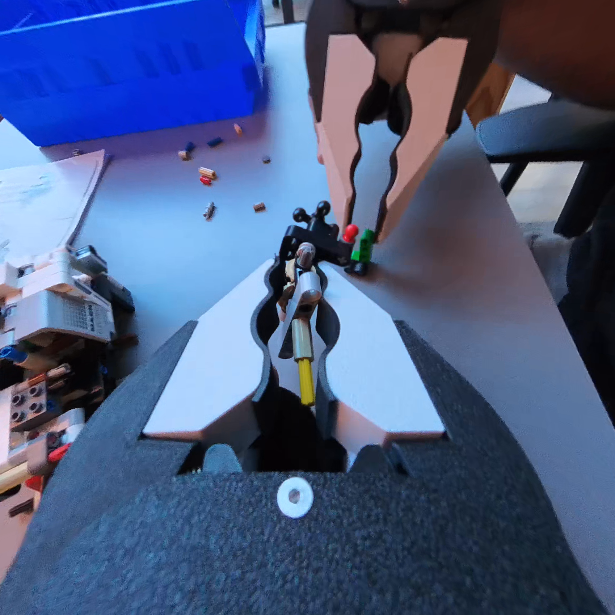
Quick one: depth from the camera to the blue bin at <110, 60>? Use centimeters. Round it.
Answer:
roughly 26 centimeters
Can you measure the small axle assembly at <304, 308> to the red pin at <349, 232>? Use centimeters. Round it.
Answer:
roughly 4 centimeters
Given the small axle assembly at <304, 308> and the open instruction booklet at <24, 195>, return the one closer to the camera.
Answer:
the small axle assembly
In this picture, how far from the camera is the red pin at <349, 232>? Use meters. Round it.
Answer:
roughly 0.13 meters
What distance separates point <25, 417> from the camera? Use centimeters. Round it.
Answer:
roughly 13 centimeters
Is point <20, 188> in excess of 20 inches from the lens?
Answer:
no
